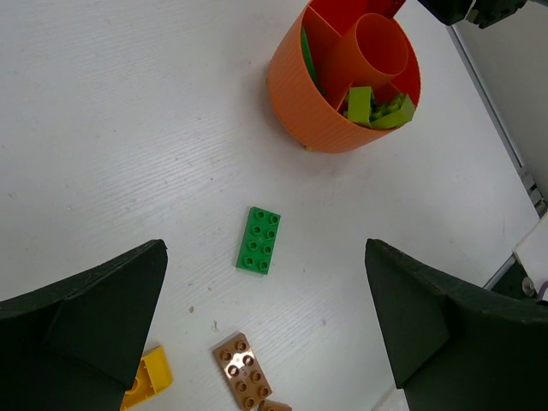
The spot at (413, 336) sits 9.8 cm from the camera.
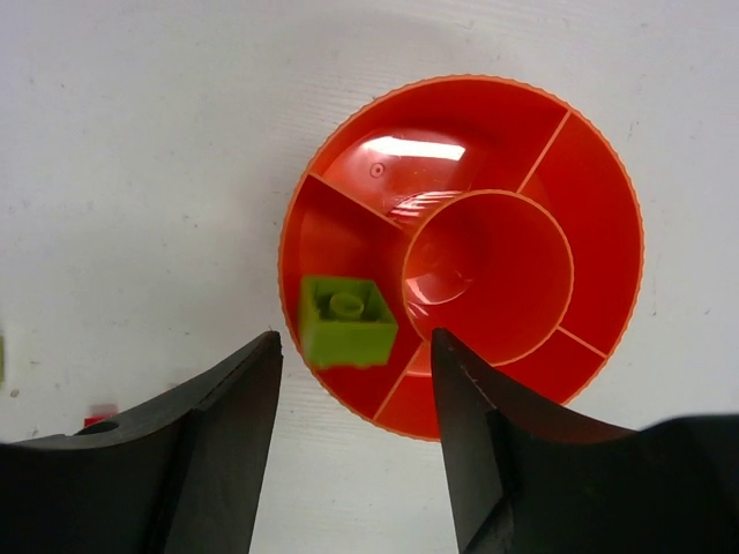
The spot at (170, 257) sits 26.1 cm from the camera.
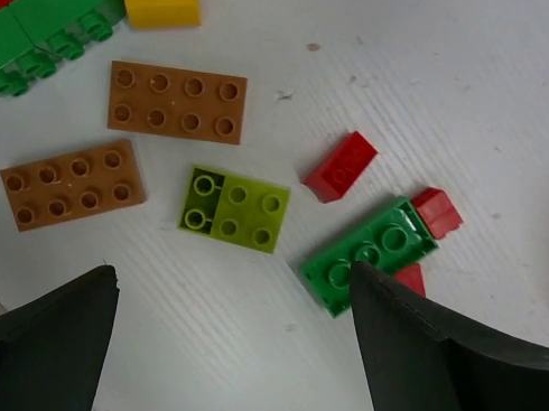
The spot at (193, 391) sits 23.8 cm from the camera.
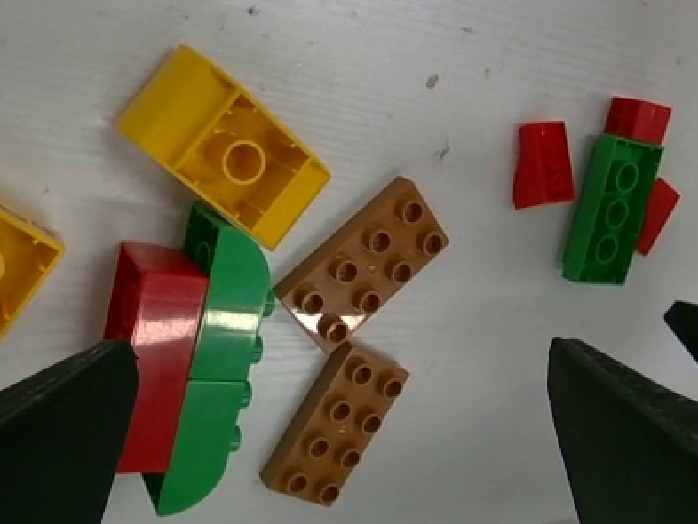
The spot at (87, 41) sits 19.6 cm from the camera.
